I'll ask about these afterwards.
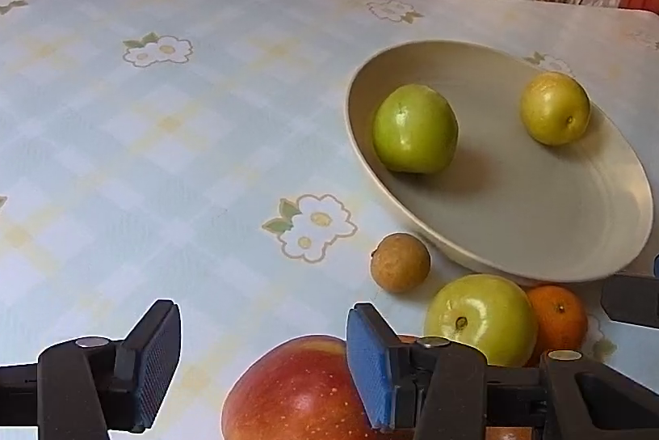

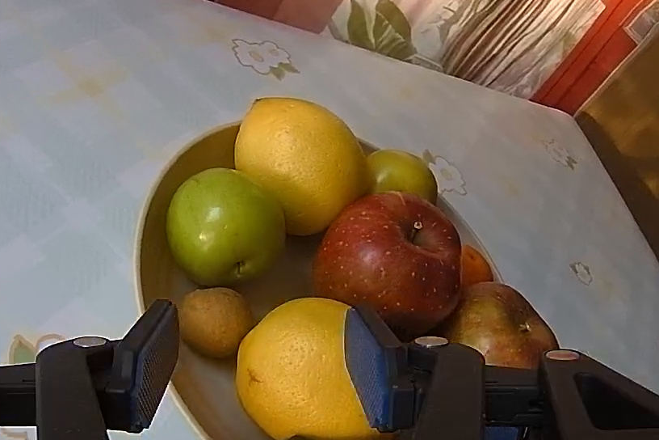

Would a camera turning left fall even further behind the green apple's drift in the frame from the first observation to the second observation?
no
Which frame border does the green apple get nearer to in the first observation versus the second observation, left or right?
right
